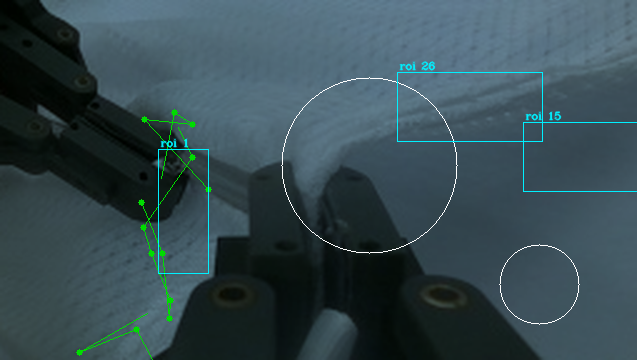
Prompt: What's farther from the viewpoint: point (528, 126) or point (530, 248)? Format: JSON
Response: {"result": "point (528, 126)"}

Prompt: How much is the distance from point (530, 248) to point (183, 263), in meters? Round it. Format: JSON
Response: {"result_m": 0.12}

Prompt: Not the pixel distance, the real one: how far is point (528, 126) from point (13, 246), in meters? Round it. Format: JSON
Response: {"result_m": 0.22}

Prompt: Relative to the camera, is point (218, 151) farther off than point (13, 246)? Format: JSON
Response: {"result": false}

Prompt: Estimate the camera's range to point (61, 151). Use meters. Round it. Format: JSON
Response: {"result_m": 0.17}

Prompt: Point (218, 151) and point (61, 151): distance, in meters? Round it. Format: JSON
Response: {"result_m": 0.05}

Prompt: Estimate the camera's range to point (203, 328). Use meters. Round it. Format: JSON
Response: {"result_m": 0.06}

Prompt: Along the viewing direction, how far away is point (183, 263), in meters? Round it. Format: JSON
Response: {"result_m": 0.19}

